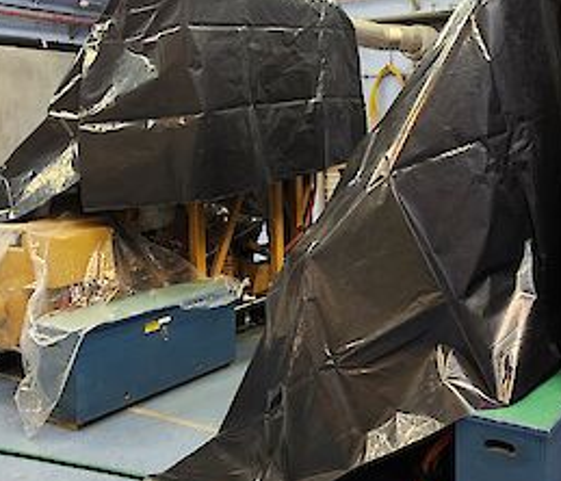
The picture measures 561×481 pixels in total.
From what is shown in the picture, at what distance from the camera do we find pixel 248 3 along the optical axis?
12.4ft

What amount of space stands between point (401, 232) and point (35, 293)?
6.46 feet

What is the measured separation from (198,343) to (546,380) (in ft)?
7.08

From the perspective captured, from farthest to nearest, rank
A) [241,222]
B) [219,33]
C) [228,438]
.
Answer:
[241,222]
[219,33]
[228,438]

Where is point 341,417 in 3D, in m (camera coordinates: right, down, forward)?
(0.21, 0.58, 2.41)

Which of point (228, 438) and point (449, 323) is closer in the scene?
point (449, 323)

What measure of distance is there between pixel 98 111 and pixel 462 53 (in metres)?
1.91

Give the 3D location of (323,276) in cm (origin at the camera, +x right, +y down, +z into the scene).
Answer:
(16, 12, 247)

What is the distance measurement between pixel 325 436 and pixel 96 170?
5.88ft

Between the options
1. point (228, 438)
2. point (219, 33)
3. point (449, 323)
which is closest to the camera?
point (449, 323)

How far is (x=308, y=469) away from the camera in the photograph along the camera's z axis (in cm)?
252

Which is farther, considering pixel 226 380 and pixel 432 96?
pixel 226 380

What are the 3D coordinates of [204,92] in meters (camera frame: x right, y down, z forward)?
(-0.36, -0.74, 3.53)

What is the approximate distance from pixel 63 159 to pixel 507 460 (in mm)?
2667

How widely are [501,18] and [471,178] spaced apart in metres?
0.57

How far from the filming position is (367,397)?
7.76ft

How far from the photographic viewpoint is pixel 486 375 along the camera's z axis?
2213mm

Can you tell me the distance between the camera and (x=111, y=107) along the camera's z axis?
350cm

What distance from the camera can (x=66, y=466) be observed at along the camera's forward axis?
317 centimetres

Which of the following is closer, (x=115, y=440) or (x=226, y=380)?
(x=115, y=440)

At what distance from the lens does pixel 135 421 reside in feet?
11.8

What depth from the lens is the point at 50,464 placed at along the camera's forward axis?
3197 mm

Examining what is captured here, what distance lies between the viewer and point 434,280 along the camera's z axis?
7.33ft
